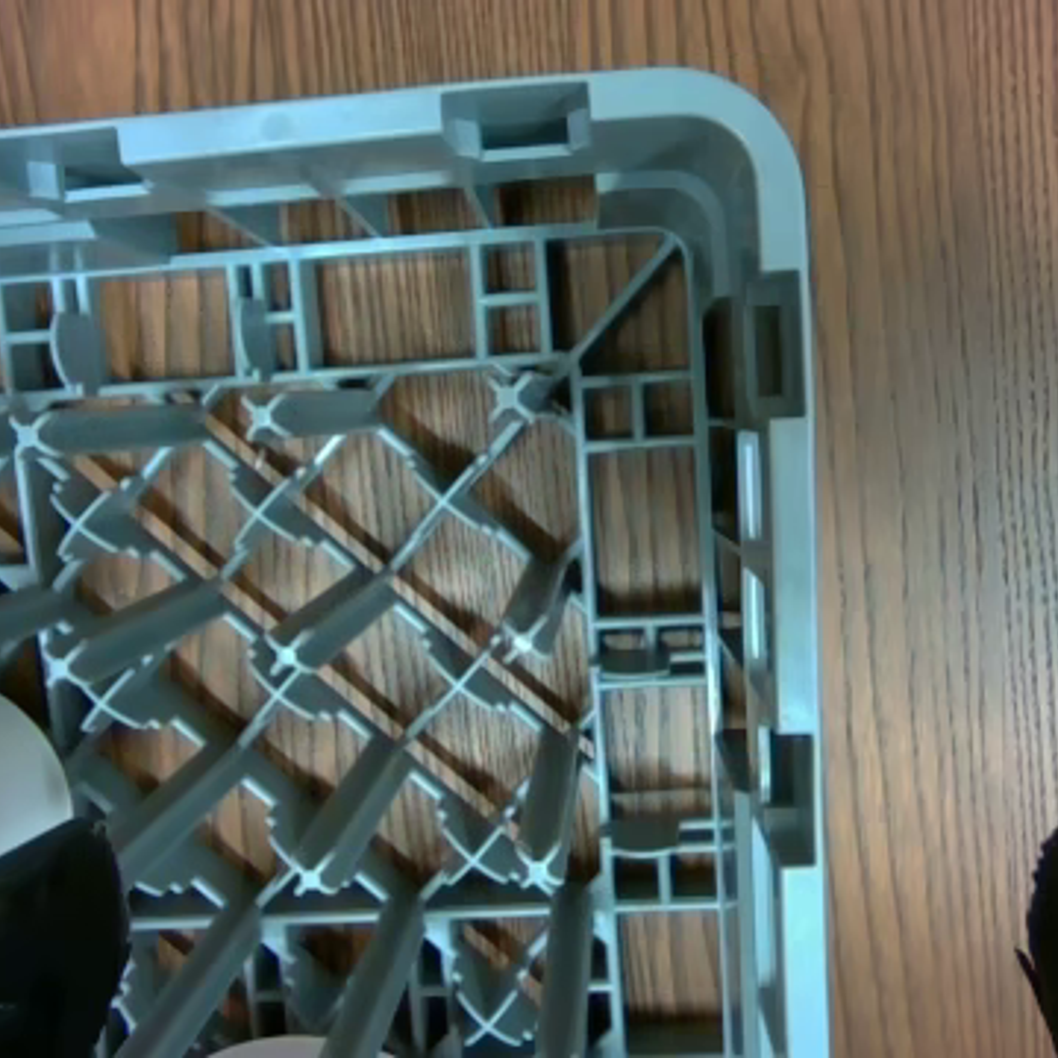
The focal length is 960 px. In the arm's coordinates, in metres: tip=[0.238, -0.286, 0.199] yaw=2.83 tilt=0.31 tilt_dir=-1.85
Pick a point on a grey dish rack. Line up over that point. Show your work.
Grey dish rack: at (16, 218)
Spot straight below the gripper: (584, 561)
Gap right in the picture ≈ -0.139 m
Gap up in the picture ≈ 0.092 m
Picture right, in the arm's axes = (cos(yaw), sin(yaw)) = (cos(2.83), sin(2.83)) = (-0.952, 0.307)
Picture up, in the arm's axes = (-sin(yaw), cos(yaw)) = (-0.307, -0.952)
Move = gap right * picture right + gap up * picture up = -0.139 * (-0.952, 0.307) + 0.092 * (-0.307, -0.952) = (0.104, -0.130) m
Goal = tip + move = (0.238, -0.286) + (0.104, -0.130) = (0.342, -0.416) m
Length of the move = sqrt(0.104^2 + (-0.130)^2) = 0.166 m
Lined up to begin with (within 0.02 m)? 0.166 >= 0.02, so no
